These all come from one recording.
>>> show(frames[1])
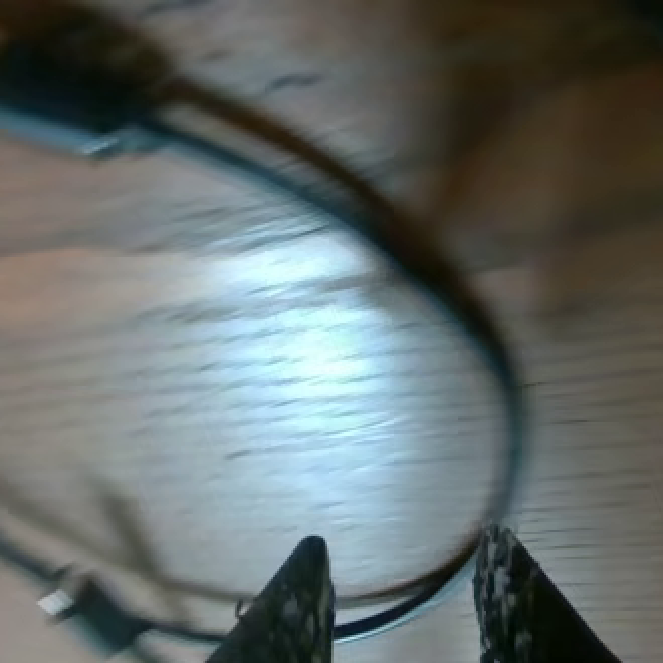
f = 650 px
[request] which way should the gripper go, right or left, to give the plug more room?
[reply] right
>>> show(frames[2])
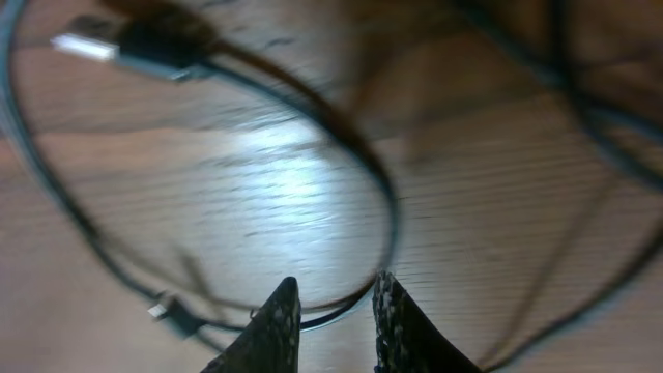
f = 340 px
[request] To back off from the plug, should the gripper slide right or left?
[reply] right
